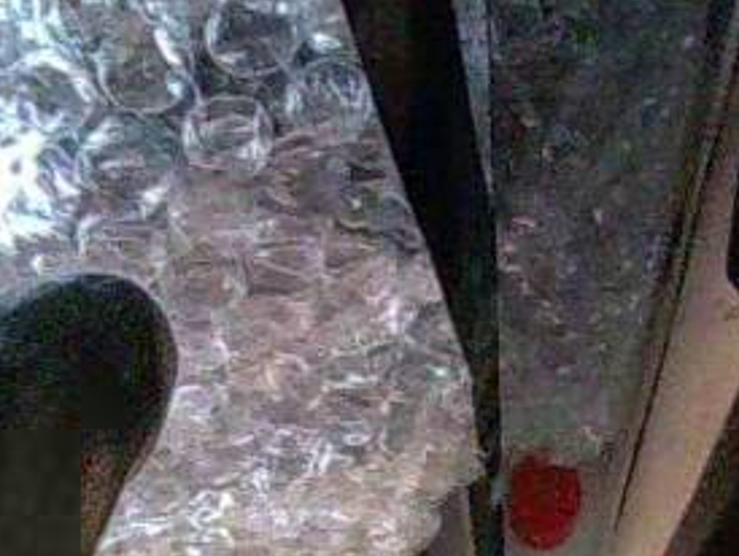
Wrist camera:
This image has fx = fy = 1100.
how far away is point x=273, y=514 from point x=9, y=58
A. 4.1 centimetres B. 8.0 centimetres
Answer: B.
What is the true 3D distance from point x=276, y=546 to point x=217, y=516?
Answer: 1.2 centimetres
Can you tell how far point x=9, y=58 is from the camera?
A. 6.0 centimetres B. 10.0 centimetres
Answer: B.
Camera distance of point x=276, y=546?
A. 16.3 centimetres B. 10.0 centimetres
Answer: A.
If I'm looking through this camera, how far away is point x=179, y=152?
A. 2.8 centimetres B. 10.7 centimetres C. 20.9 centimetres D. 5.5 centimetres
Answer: B.
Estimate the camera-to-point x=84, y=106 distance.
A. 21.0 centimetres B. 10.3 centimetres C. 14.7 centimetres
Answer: B.
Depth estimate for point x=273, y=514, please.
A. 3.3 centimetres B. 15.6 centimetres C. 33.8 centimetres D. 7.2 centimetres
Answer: B.
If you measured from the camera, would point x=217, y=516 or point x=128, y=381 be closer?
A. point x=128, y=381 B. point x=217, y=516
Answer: A.
